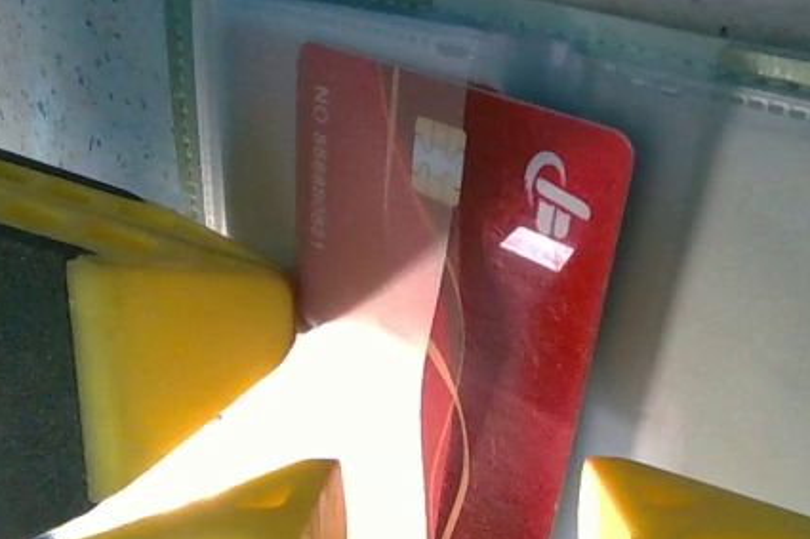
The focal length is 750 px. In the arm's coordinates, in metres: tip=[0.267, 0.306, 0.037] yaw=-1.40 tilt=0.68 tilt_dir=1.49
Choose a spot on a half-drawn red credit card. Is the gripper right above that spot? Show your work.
Half-drawn red credit card: pixel (525, 326)
Where the gripper would land: (530, 437)
Offset right in the image ≈ -0.001 m
Offset up in the image ≈ 0.017 m
Image right, in the arm's axes = (cos(yaw), sin(yaw)) = (cos(-1.40), sin(-1.40)) = (0.170, -0.985)
Image up, in the arm's axes = (-sin(yaw), cos(yaw)) = (0.985, 0.170)
Move = offset right × image right + offset up × image up = -0.001 × (0.170, -0.985) + 0.017 × (0.985, 0.170) = (0.017, 0.004) m
Target = tip + move = (0.267, 0.306) + (0.017, 0.004) = (0.284, 0.310) m
Length of the move = √(0.017² + 0.004²) = 0.017 m
Lined up (within 0.02 m)? 0.017 < 0.02, so yes
